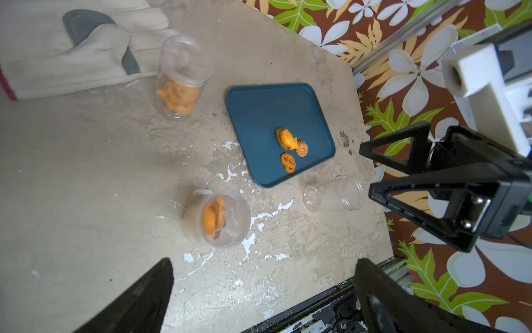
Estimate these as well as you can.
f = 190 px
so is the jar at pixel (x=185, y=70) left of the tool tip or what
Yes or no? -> yes
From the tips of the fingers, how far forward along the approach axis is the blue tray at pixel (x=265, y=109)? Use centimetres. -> 39.8 cm
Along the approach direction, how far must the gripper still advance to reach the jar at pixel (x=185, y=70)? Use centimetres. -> 20.5 cm
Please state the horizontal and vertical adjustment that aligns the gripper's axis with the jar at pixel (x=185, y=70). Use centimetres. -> left: 10.2 cm, up: 8.1 cm
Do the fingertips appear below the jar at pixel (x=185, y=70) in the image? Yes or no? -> yes
